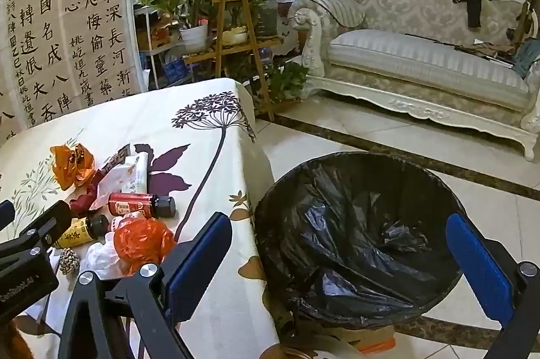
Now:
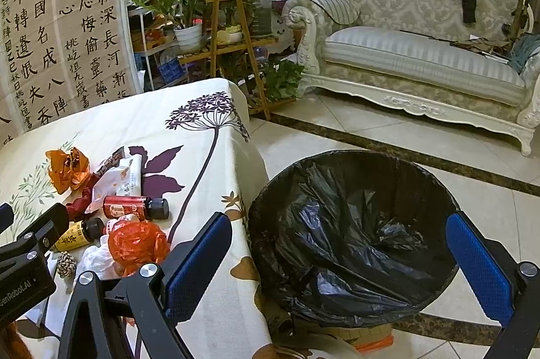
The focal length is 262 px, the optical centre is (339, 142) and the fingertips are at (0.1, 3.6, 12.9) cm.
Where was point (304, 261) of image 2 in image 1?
[308, 262]
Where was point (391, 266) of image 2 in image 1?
[396, 268]
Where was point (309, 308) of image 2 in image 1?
[315, 308]
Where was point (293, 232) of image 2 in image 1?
[298, 233]
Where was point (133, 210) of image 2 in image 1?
[139, 208]
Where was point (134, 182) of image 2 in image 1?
[140, 180]
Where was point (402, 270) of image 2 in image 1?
[407, 272]
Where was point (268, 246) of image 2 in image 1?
[274, 246]
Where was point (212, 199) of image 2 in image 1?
[219, 199]
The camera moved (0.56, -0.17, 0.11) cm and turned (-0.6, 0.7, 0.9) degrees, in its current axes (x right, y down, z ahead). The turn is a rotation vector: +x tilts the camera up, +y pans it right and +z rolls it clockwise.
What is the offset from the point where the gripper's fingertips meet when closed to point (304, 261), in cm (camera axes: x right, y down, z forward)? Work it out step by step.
Match in image 1: (308, 262)
Lens distortion: small
With the camera's turn undone = (308, 262) rotated by (0.6, -0.7, -0.9) degrees = (307, 259)
Parallax in x = 307 - 304 = 3 px, too small to triangulate
Estimated depth ≈ 32.7 cm
Right of the camera ≈ -4.8 cm
Down from the camera ≈ 16.2 cm
Offset = (right, down, depth) - fingertips = (-4.8, 16.2, 32.7) - (0.1, 3.6, 12.9) = (-4.9, 12.6, 19.8) cm
If I closed now, would that point be between the fingertips? no
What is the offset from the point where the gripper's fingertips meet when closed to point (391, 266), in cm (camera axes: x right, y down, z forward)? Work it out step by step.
Match in image 1: (396, 268)
Lens distortion: too large to triangulate
Estimated depth ≈ 32.2 cm
Right of the camera ≈ 7.1 cm
Down from the camera ≈ 17.0 cm
Offset = (right, down, depth) - fingertips = (7.1, 17.0, 32.2) - (0.1, 3.6, 12.9) = (7.0, 13.4, 19.3) cm
If I closed now, would that point be between the fingertips? no
